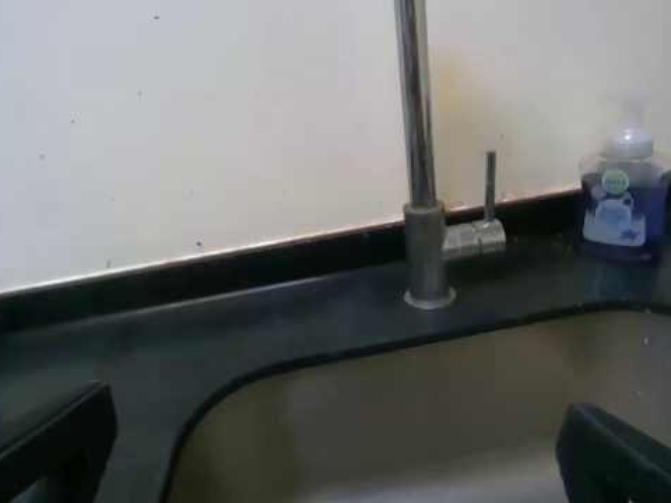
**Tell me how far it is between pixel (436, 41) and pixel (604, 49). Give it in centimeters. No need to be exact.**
I get 19 cm.

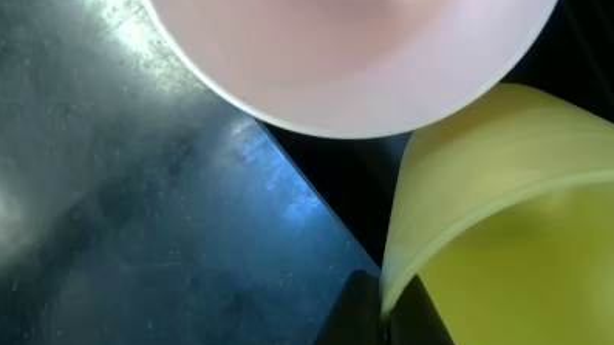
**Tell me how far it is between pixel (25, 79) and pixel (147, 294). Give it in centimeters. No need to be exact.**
I get 10 cm.

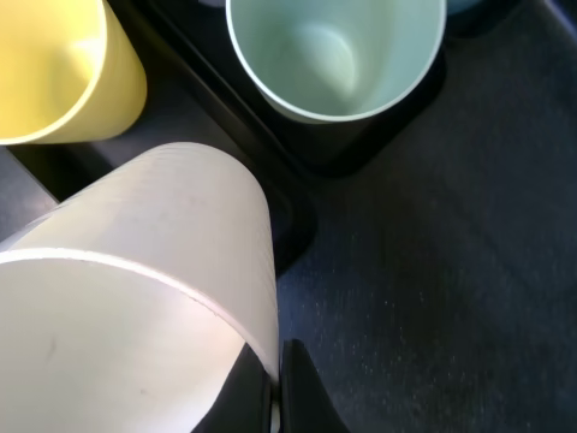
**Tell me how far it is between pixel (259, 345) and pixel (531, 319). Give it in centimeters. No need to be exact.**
I get 23 cm.

